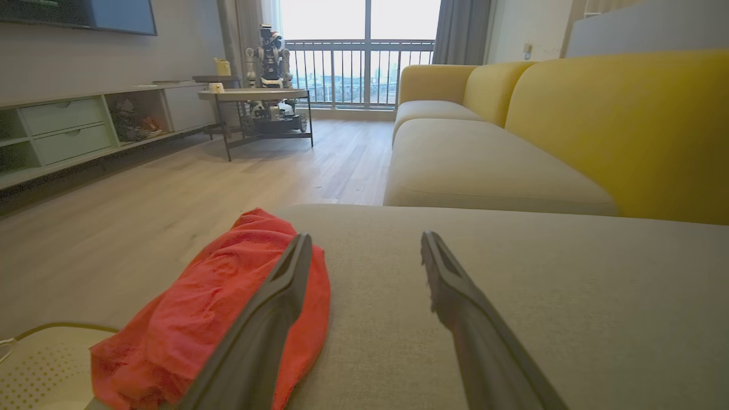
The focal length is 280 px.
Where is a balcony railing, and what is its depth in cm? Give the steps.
Position in the image: (348, 70)
Opposite edges: (359, 40), (359, 107)
Size in the image = 107 − 40 = 67 px
Actual size ≈ 71.8 cm
Distance = focal length × actual size / size in the image = 280 × 71.8 / 67 = 300.1 cm
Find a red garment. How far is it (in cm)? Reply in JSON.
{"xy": [148, 360], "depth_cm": 18.0}
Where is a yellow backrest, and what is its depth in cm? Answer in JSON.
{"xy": [623, 113], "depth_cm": 65.3}
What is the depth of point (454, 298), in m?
0.07
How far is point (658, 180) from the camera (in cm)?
54.9
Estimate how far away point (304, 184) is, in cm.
147.7
